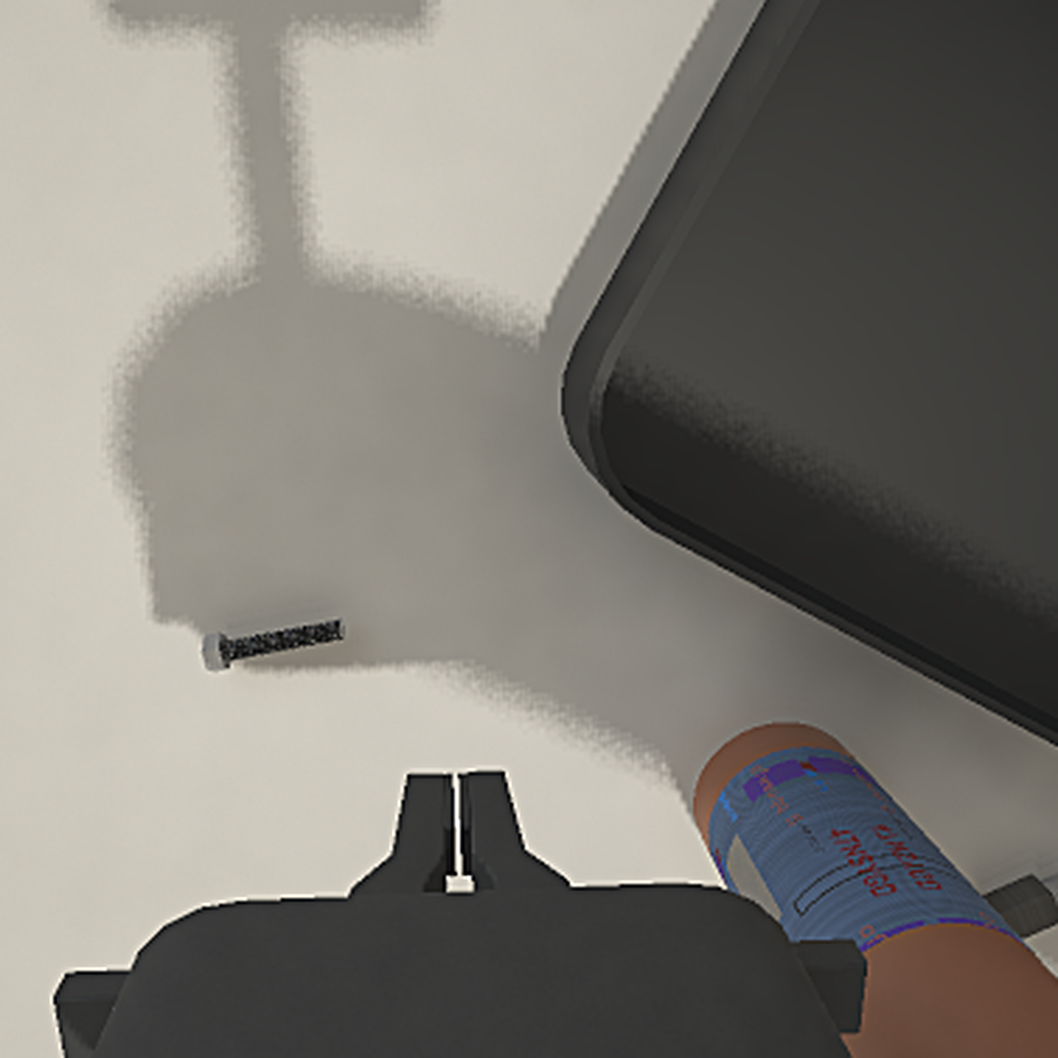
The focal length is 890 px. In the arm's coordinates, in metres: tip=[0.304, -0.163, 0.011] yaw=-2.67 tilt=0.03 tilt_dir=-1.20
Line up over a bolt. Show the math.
Bolt: at (268, 644)
Going straight down, the gripper lands at: (451, 677)
Error right in the picture ≈ -0.050 m
Error up in the picture ≈ 0.015 m
Picture right, in the arm's axes = (cos(yaw), sin(yaw)) = (cos(-2.67), sin(-2.67)) = (-0.891, -0.454)
Picture up, in the arm's axes = (-sin(yaw), cos(yaw)) = (0.454, -0.891)
Move = error right × picture right + error up × picture up = -0.050 × (-0.891, -0.454) + 0.015 × (0.454, -0.891) = (0.051, 0.009) m
New position = tip + move = (0.304, -0.163) + (0.051, 0.009) = (0.355, -0.154) m
Distance to move = √(0.051² + 0.009²) = 0.052 m
Lined up before moving (within 0.02 m)? 0.052 ≥ 0.02, so no
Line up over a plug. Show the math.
Plug: at (1042, 899)
Going straight down, the gripper lands at: (451, 677)
Error right in the picture ≈ 0.171 m
Error up in the picture ≈ -0.072 m
Picture right, in the arm's axes = (cos(yaw), sin(yaw)) = (cos(-2.67), sin(-2.67)) = (-0.891, -0.454)
Picture up, in the arm's axes = (-sin(yaw), cos(yaw)) = (0.454, -0.891)
Move = error right × picture right + error up × picture up = 0.171 × (-0.891, -0.454) + (-0.072) × (0.454, -0.891) = (-0.185, -0.013) m
New position = tip + move = (0.304, -0.163) + (-0.185, -0.013) = (0.119, -0.176) m
Distance to move = √((-0.185)² + (-0.013)²) = 0.185 m
Lined up before moving (within 0.02 m)? 0.185 ≥ 0.02, so no
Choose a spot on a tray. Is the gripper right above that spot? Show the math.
Tray: at (1031, 321)
Going straight down, the gripper lands at: (451, 677)
Error right in the picture ≈ 0.150 m
Error up in the picture ≈ 0.094 m
Picture right, in the arm's axes = (cos(yaw), sin(yaw)) = (cos(-2.67), sin(-2.67)) = (-0.891, -0.454)
Picture up, in the arm's axes = (-sin(yaw), cos(yaw)) = (0.454, -0.891)
Move = error right × picture right + error up × picture up = 0.150 × (-0.891, -0.454) + 0.094 × (0.454, -0.891) = (-0.091, -0.152) m
New position = tip + move = (0.304, -0.163) + (-0.091, -0.152) = (0.213, -0.315) m
Distance to move = √((-0.091)² + (-0.152)²) = 0.177 m
Lined up (within 0.02 m)? 0.177 ≥ 0.02, so no
